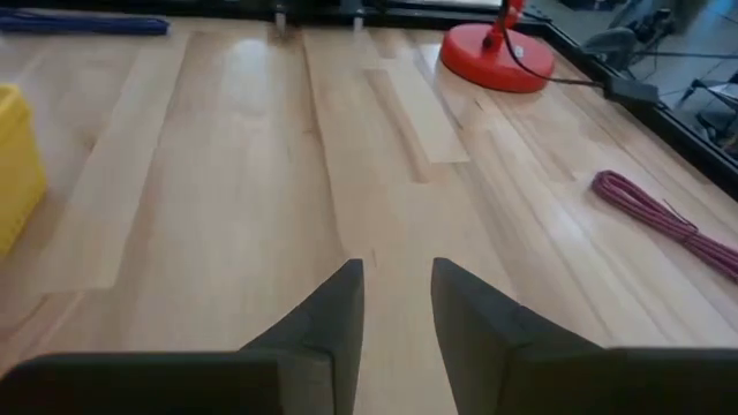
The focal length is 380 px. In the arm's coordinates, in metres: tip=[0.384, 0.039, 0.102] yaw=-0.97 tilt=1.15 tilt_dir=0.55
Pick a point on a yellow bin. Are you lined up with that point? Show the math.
Yellow bin: at (21, 171)
Going straight down, the gripper lands at: (361, 408)
Gap right in the image ≈ -0.214 m
Gap up in the image ≈ 0.114 m
Image right, in the arm's axes = (cos(yaw), sin(yaw)) = (cos(-0.97), sin(-0.97)) = (0.565, -0.825)
Image up, in the arm's axes = (-sin(yaw), cos(yaw)) = (0.825, 0.565)
Move = gap right × image right + gap up × image up = -0.214 × (0.565, -0.825) + 0.114 × (0.825, 0.565) = (-0.027, 0.241) m
Goal = tip + move = (0.384, 0.039) + (-0.027, 0.241) = (0.357, 0.280) m
Distance to move = √((-0.027)² + 0.241²) = 0.243 m
Lined up (within 0.02 m)? 0.243 ≥ 0.02, so no
